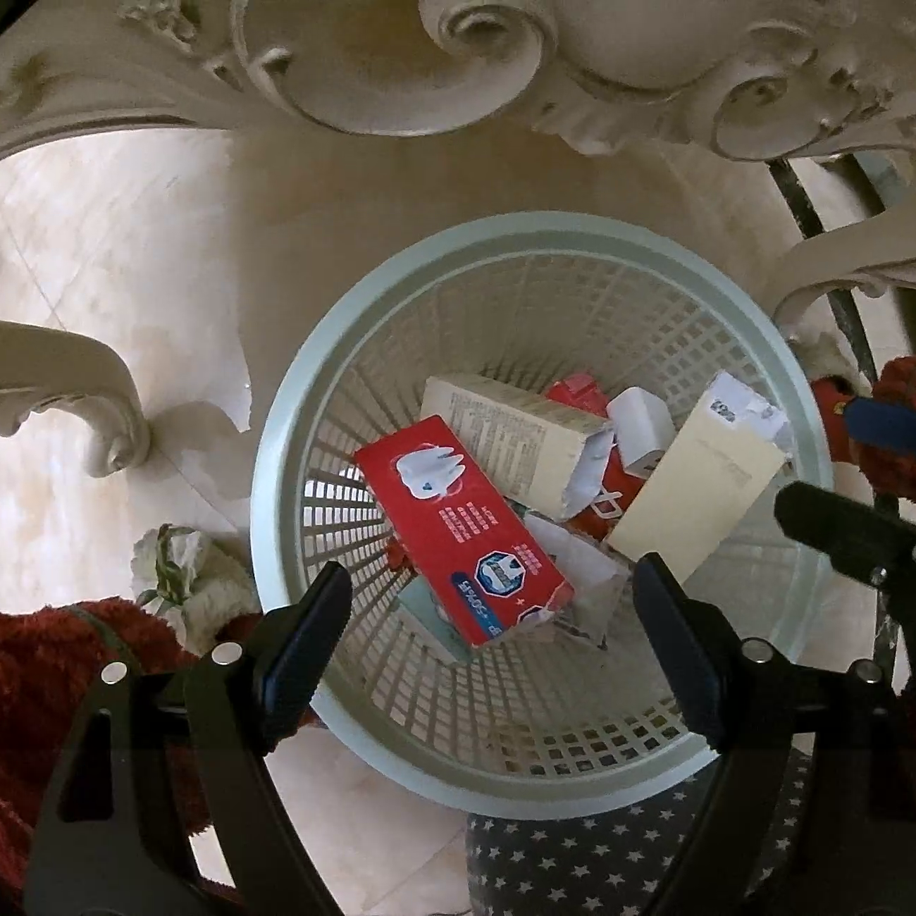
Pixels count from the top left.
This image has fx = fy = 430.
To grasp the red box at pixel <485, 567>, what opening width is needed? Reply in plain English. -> To fit around the red box at pixel <485, 567>, the fingers should spread 4.7 cm.
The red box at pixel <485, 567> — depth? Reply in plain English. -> Looking through the camera, the red box at pixel <485, 567> is about 16.6 cm away.
